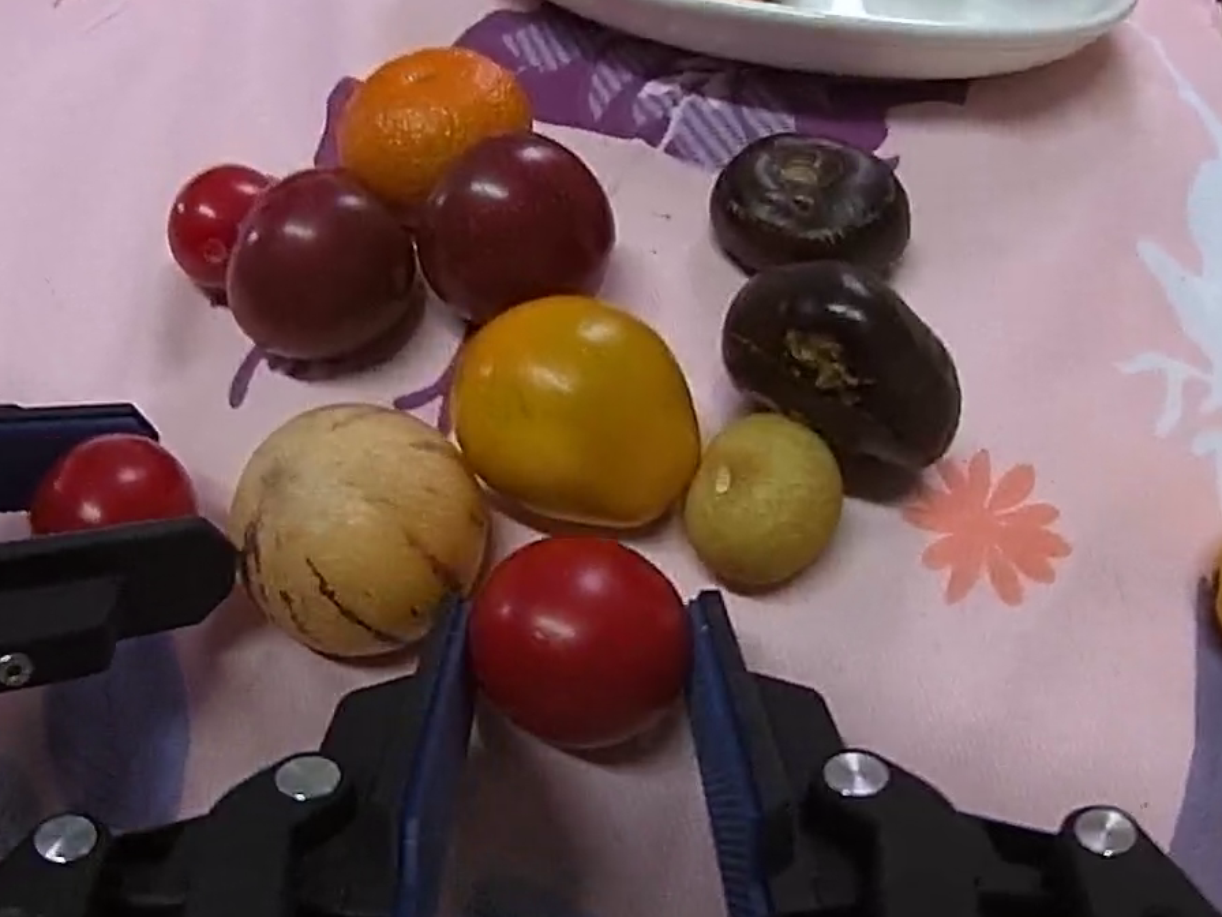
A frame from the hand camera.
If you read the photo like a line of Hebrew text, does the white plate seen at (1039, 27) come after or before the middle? before
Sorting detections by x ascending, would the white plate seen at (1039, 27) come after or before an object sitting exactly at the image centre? after
